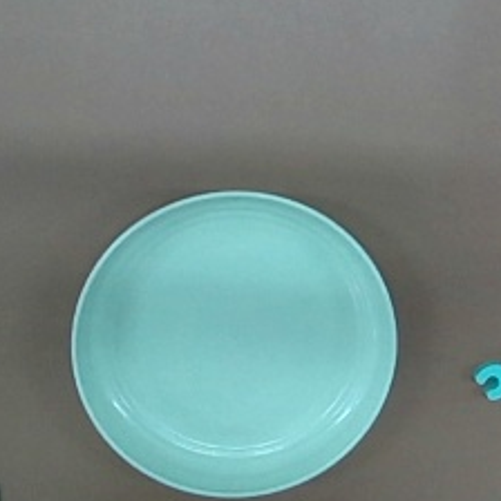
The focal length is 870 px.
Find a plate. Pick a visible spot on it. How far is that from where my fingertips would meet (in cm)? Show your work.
Where the fingertips would meet: at (261, 500), depth ≈ 16.4 cm
Plate: at (235, 332), depth ≈ 54.9 cm
Ahead = object depth - fingertip depth = 54.9 - 16.4 = 38.5 cm
Right of the fingertips ≈ -4.0 cm
Down from the fingertips ≈ 3.8 cm
Total distance = √(ahead² + right² + down²) = √(38.5² + (-4.0)² + 3.8²) = 38.9 cm
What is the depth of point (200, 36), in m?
0.521
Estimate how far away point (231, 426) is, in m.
0.558
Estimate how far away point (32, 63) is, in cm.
51.6
